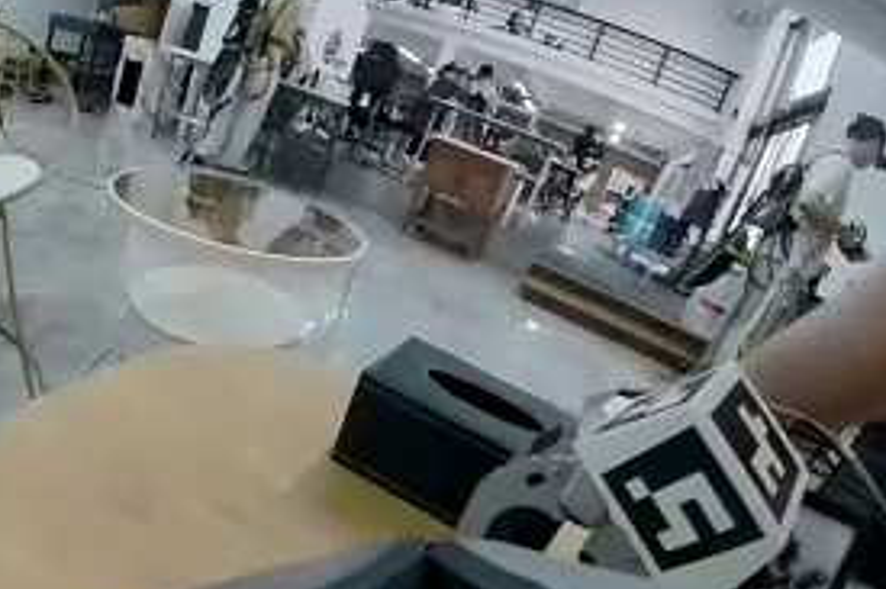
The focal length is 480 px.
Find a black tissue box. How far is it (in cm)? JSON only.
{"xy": [446, 432], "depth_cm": 37.8}
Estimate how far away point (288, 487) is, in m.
0.376
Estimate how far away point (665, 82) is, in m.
4.823
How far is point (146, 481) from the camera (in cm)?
32.4
